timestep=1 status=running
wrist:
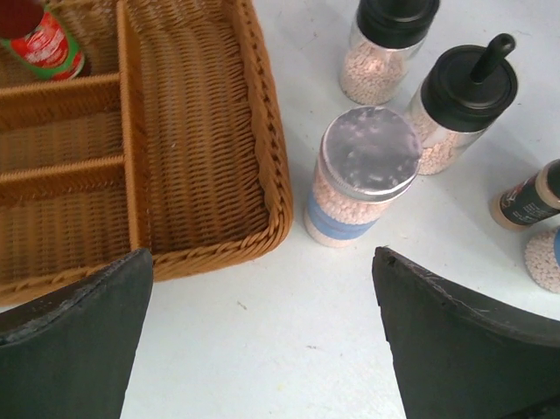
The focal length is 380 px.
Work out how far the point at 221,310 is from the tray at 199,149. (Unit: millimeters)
Approximately 157 millimeters.
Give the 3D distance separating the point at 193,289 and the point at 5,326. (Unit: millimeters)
My estimate is 270 millimeters.
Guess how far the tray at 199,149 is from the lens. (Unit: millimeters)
About 369 millimeters.
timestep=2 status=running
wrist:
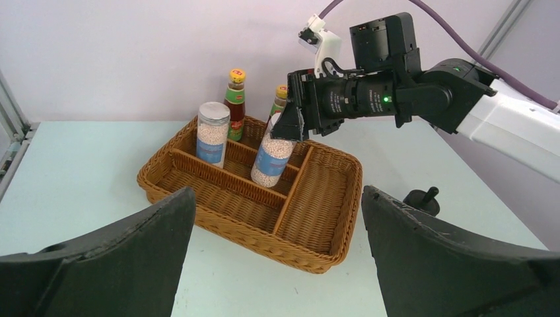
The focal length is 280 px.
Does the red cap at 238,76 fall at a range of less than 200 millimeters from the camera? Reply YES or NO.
NO
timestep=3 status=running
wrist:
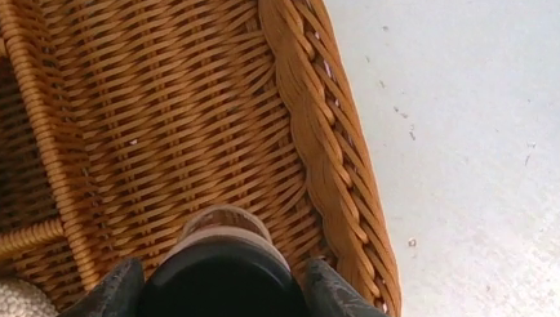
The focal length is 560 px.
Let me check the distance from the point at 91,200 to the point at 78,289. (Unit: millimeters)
Estimated: 57 millimeters.
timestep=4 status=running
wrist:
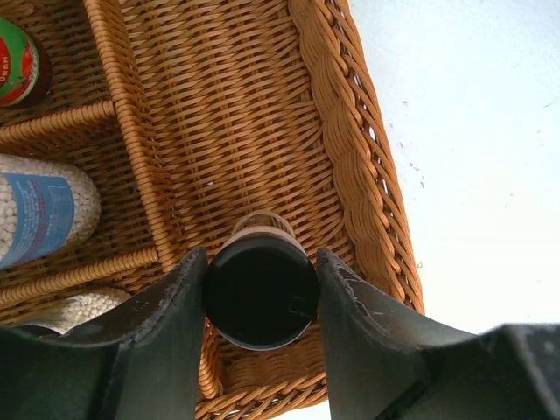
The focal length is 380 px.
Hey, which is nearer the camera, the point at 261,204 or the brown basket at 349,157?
The brown basket at 349,157 sits closer.
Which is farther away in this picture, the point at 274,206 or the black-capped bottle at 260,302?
My answer is the point at 274,206.
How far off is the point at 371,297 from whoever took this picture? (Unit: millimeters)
That's 94 millimeters.
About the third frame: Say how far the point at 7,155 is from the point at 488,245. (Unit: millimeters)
Around 261 millimeters.
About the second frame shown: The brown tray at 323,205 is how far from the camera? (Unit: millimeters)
It's roughly 609 millimeters from the lens.
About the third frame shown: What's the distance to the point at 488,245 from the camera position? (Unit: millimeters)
About 301 millimeters from the camera.
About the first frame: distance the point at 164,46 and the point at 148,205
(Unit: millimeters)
189 millimeters or so.
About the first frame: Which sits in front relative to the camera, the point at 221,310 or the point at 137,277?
The closer one is the point at 137,277.
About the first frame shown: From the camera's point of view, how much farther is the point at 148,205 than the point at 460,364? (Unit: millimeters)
Around 254 millimeters, I think.
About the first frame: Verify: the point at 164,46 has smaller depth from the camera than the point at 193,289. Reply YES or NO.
NO
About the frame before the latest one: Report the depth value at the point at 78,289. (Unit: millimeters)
Depth: 286 millimeters.
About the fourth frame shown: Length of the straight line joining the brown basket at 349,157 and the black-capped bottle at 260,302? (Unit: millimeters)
Straight line: 118 millimeters.
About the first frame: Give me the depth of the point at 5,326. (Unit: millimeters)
73 millimeters.
